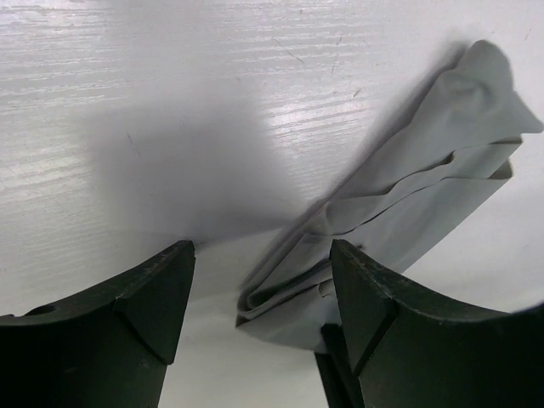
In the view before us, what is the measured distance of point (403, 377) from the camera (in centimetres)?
7.0

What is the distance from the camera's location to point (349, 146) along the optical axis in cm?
15.0

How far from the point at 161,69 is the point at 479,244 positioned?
21.9cm

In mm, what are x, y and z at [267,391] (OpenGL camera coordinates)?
(-5, -129, -233)

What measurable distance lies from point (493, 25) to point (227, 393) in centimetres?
24.9

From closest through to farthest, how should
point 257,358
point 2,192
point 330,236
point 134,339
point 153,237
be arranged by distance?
point 134,339, point 2,192, point 153,237, point 330,236, point 257,358

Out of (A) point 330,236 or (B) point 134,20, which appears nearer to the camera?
(B) point 134,20

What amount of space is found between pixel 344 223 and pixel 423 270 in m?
0.088

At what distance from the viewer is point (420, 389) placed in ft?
0.214

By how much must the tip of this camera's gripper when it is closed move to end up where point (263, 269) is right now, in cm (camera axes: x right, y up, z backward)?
(0.0, -1.5, -2.2)

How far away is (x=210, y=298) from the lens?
0.172 metres

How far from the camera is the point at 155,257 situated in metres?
0.117

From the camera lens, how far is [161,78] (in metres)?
0.112

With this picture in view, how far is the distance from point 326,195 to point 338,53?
0.063m

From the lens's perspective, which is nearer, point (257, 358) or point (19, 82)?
point (19, 82)

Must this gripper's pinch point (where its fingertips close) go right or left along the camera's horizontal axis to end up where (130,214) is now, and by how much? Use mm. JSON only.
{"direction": "left", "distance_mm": 52}

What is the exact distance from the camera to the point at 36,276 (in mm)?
135

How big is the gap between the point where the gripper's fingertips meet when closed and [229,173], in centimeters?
3.5

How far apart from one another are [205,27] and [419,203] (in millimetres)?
130

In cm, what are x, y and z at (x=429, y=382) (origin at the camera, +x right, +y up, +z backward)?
(2.9, -3.2, -6.1)

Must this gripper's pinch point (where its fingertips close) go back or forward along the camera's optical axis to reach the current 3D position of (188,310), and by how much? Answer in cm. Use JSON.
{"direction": "forward", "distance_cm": 2.2}

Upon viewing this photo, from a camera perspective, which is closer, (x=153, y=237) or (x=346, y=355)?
(x=153, y=237)

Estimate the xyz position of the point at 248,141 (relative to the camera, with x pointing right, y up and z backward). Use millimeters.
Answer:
(-10, 27, -134)

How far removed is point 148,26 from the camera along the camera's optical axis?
10.4 cm

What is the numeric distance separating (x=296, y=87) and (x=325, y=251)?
0.083 meters

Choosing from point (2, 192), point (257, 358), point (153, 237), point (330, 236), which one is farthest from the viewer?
point (257, 358)

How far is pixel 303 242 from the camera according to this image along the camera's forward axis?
16.7cm
